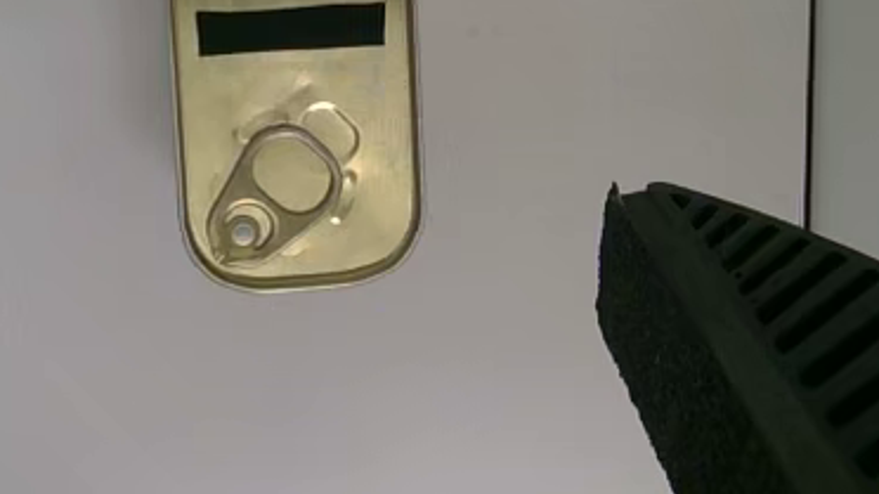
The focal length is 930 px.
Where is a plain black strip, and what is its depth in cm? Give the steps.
Position in the image: (343, 24)
Endpoints: (199, 34), (383, 23)
Span in the image = sqrt((383 - 199)^2 + (34 - 23)^2) = 184 px
Physical span ≈ 4.2 cm
Distance from the camera = focal length * physical span / span in the image = 930 * 4.2 / 184 = 21.2 cm
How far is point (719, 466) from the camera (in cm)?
8.1
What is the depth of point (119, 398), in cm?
25.6
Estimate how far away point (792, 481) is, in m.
0.067
